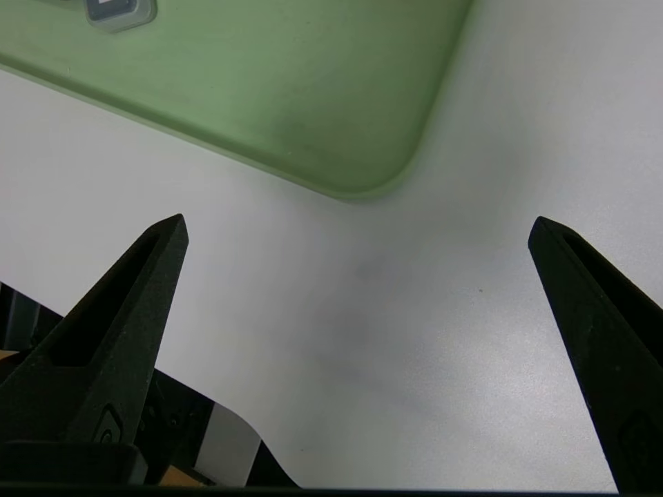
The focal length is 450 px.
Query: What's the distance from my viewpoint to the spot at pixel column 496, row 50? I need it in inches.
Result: 7.6 inches
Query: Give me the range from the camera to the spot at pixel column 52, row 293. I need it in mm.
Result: 288 millimeters
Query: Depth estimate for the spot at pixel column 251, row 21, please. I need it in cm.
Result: 22.1 centimeters
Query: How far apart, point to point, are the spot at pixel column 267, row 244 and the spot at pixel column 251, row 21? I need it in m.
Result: 0.112 meters
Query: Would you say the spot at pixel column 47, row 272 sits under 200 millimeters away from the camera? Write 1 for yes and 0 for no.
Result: 0
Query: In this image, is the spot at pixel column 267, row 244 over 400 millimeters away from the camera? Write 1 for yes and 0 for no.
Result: 0
